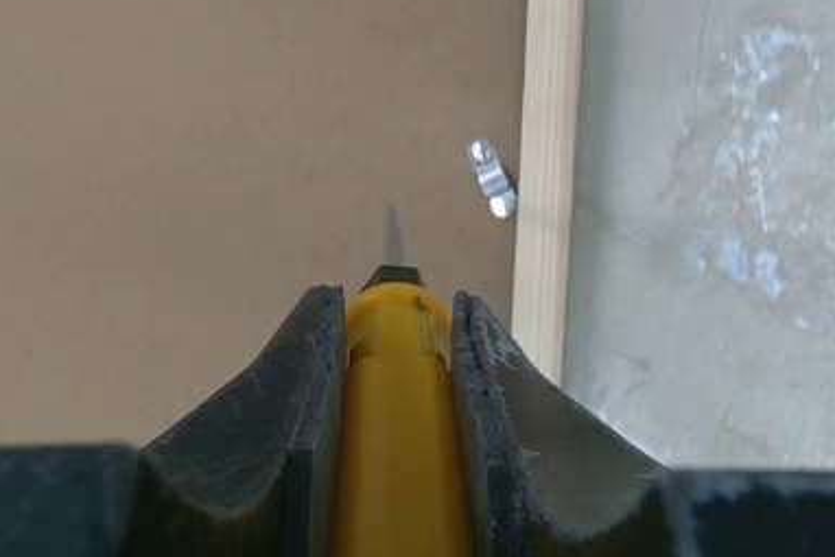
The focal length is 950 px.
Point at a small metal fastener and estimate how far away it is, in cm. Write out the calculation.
Position in the image: (492, 178)
Endpoints: (475, 140), (511, 217)
Span in pixels = √((511 - 475)² + (217 - 140)²) = 85 px
Actual span ≈ 2.4 cm
Depth = focal length · actual span / span in pixels = 950 · 2.4 / 85 = 26.8 cm
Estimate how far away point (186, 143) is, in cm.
29.0
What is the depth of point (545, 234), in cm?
26.2
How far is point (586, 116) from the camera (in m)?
0.275
